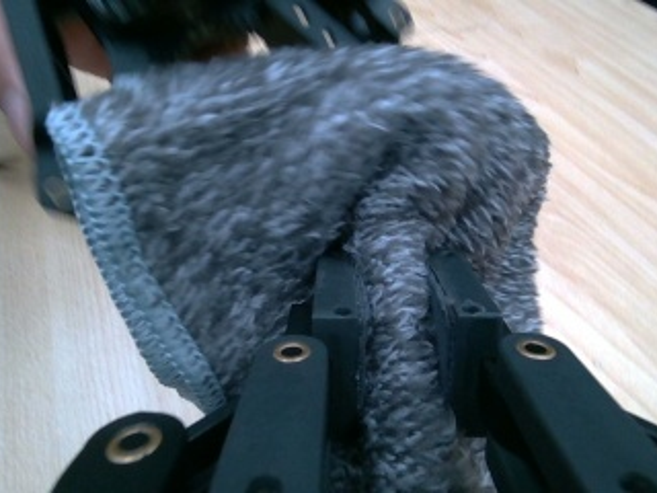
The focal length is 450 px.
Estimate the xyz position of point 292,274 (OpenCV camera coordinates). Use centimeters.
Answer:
(-0.7, 0.6, 8.9)

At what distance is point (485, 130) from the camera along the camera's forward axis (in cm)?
9.3

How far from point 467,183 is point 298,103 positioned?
38 millimetres

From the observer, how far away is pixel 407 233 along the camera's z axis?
0.288 feet

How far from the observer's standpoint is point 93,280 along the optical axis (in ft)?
0.691

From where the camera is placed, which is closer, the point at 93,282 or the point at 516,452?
the point at 516,452

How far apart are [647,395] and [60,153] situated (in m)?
0.228

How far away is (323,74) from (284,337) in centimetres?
5.3

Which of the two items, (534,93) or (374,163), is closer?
(374,163)

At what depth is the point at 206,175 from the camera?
0.081 metres

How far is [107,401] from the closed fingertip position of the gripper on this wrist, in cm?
13.0

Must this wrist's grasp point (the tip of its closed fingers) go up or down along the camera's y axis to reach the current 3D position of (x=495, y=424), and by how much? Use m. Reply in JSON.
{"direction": "down", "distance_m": 0.022}

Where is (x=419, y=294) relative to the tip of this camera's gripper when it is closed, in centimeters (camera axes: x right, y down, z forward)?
(0.3, 0.3, -2.8)

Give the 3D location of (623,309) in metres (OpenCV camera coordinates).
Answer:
(0.146, 0.031, 0.213)

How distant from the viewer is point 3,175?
0.823 ft

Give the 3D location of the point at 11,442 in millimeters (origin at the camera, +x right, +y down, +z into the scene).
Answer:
(-115, 71, 166)

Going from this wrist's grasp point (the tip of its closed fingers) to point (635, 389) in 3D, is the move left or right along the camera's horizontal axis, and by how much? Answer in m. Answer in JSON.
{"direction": "right", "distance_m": 0.120}

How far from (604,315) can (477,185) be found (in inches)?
6.43

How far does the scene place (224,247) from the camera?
0.084 meters

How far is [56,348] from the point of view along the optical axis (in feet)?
0.621

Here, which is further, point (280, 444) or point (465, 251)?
point (465, 251)

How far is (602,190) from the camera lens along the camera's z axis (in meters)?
0.268

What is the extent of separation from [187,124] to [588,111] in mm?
336

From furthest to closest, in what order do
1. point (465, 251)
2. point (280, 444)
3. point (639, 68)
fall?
point (639, 68), point (465, 251), point (280, 444)

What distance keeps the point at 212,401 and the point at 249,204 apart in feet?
0.129

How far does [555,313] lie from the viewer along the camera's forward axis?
210mm

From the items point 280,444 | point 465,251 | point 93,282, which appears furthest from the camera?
point 93,282
